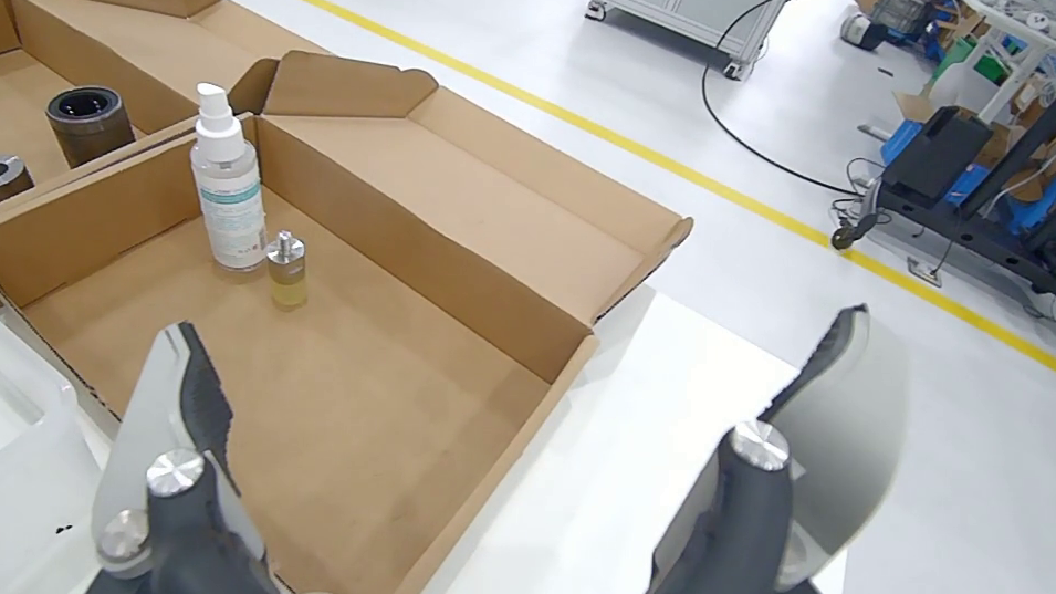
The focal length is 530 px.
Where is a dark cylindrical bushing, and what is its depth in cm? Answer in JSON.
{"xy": [90, 122], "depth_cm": 37.1}
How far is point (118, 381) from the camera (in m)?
0.322
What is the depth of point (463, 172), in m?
0.503
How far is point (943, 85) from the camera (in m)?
2.109
